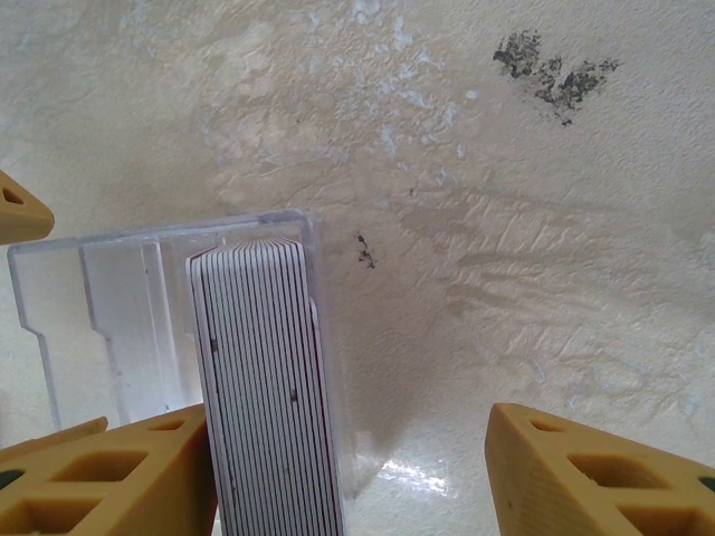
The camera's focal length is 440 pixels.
Operator: Is the point at <606, 297> out past 3.3 inches from the camera? Yes or no?
Robot: yes
Operator: How much distance separates the camera from the point at <29, 166>? Use inches.
Robot: roughly 6.9 inches
Operator: Which is closer to the camera if you compare the point at <308, 56> and the point at <674, 146>?
Robot: the point at <674, 146>
Operator: Find the distance between the point at <84, 490> and the camera. Use inches.
Robot: roughly 2.4 inches
Operator: Is it more than 5.8 inches from the camera to the point at <270, 371>? Yes or no?
Robot: no
